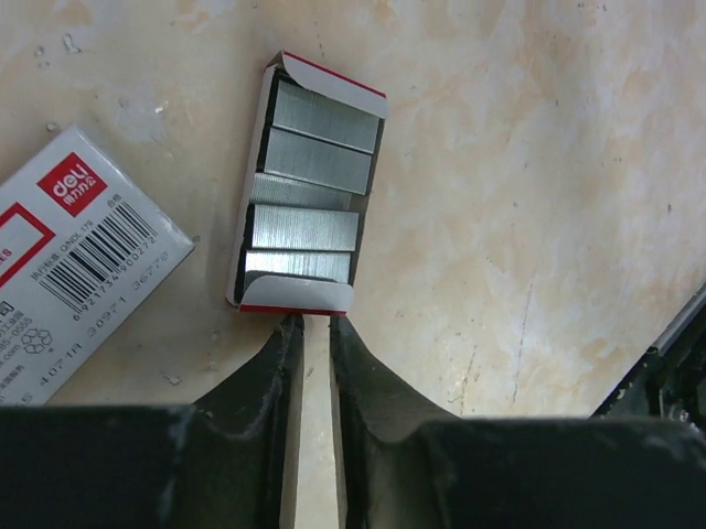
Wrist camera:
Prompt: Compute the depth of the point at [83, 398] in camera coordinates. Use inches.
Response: 4.6 in.

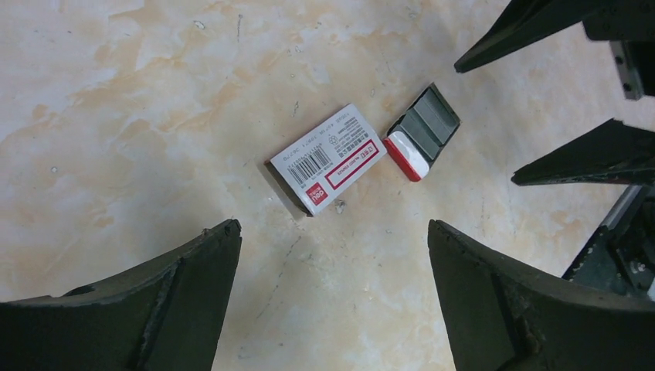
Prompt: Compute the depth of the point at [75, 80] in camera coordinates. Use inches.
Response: 5.9 in.

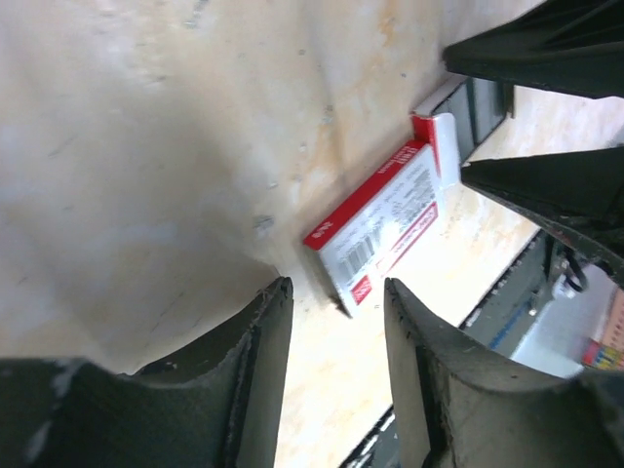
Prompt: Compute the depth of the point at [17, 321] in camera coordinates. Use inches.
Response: 3.8 in.

